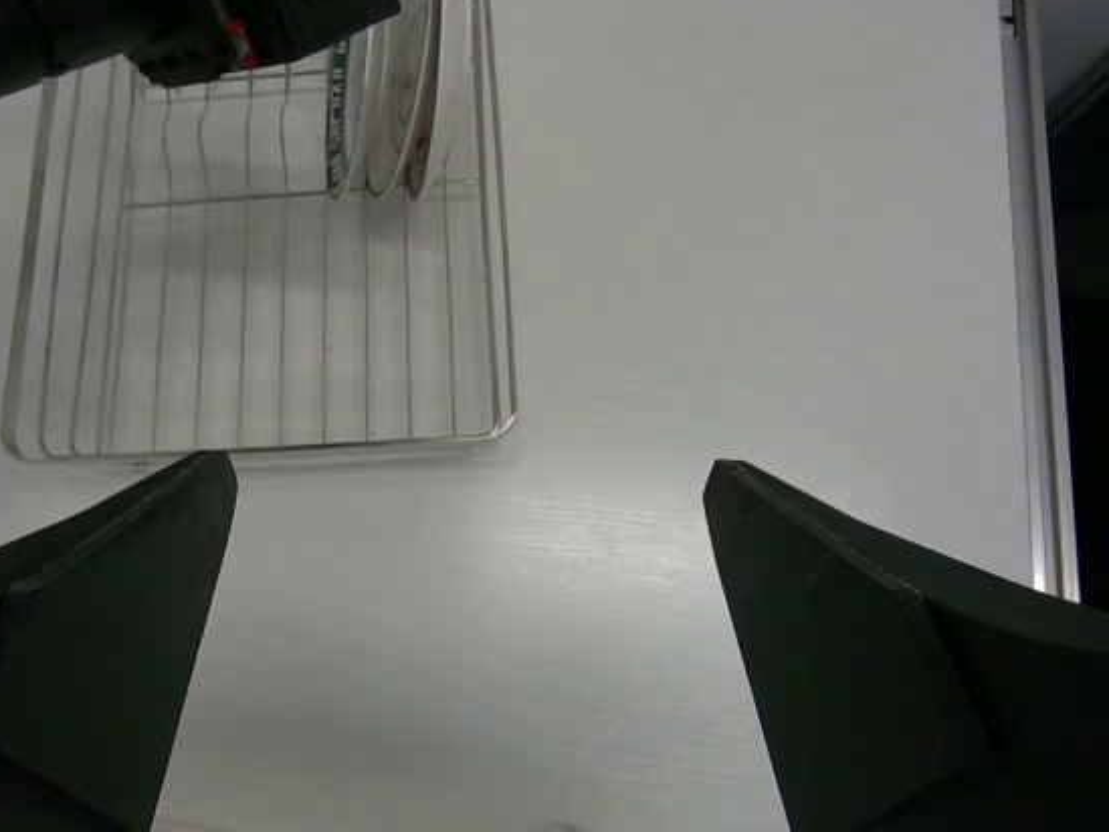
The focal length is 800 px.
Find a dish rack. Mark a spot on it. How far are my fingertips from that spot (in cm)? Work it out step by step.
Where the fingertips would meet: pixel (462, 472), depth ≈ 14.9 cm
Dish rack: pixel (213, 305), depth ≈ 59.8 cm
Forward = object depth - fingertip depth = 59.8 - 14.9 = 44.9 cm
Right of the fingertips ≈ -19.6 cm
Down from the fingertips ≈ -6.0 cm
Total distance = √(forward² + right² + down²) = √(44.9² + (-19.6)² + (-6.0)²) = 49.4 cm
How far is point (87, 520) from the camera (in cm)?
10.6
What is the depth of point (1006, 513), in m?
0.528
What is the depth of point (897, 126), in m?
0.615
